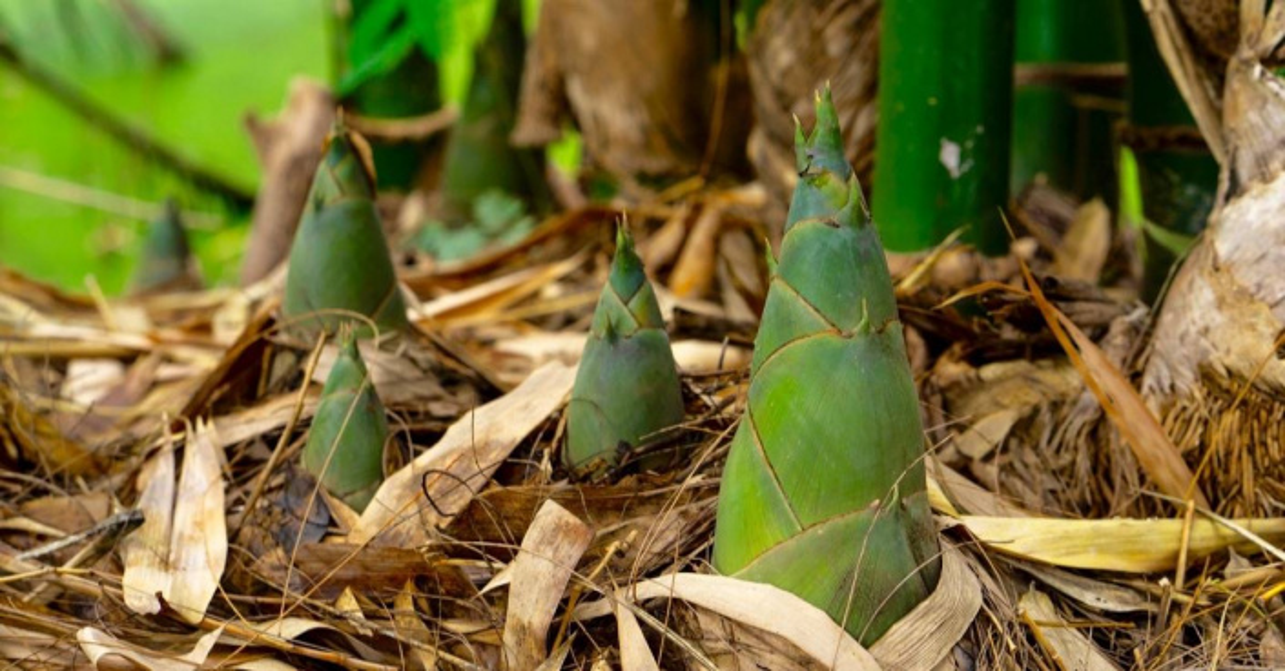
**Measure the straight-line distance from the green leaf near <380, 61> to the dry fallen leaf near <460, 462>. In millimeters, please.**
460 millimeters

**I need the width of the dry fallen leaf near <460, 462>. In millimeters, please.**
31 millimeters

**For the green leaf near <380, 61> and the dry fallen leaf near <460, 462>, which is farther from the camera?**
the green leaf

